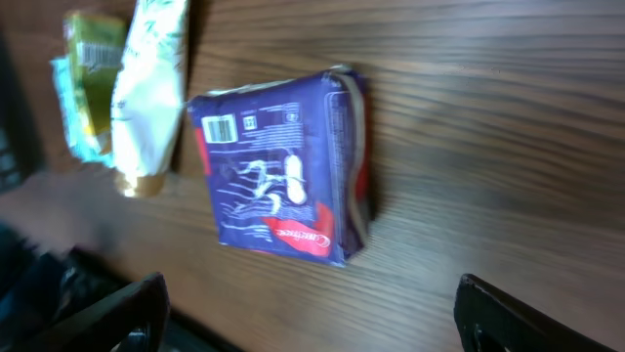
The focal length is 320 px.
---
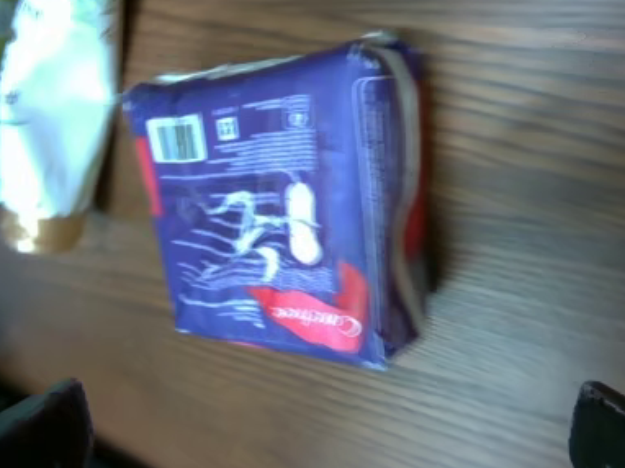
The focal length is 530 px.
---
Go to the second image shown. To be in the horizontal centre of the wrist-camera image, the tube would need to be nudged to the right.
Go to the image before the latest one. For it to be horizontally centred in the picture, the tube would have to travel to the right.
